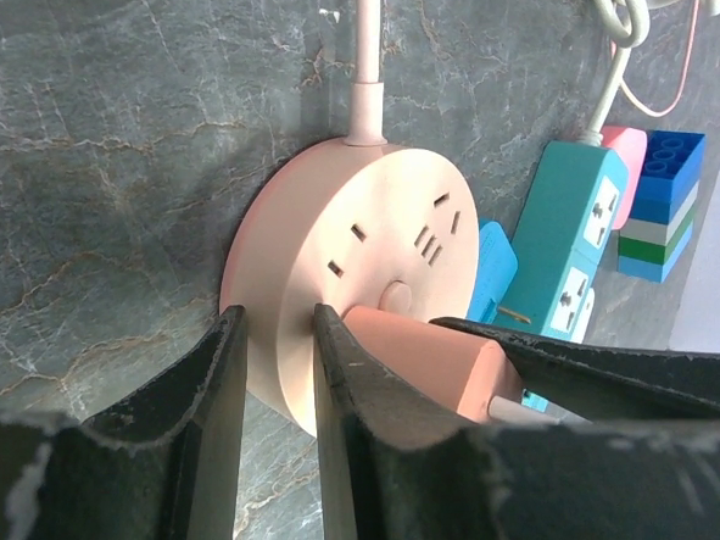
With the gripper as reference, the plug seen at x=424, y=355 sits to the right.
